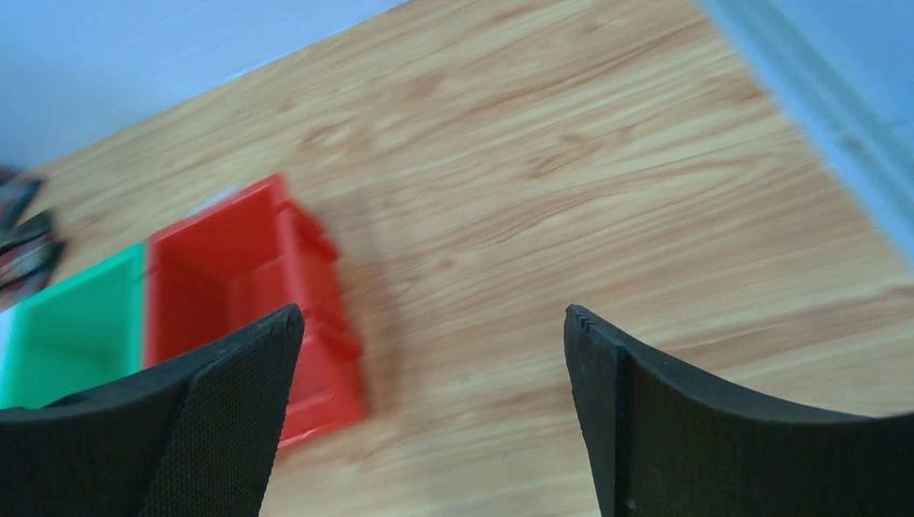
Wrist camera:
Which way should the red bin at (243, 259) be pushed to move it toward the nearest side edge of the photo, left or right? left
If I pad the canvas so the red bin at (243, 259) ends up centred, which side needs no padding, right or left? right
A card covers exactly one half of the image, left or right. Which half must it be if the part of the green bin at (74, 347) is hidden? left
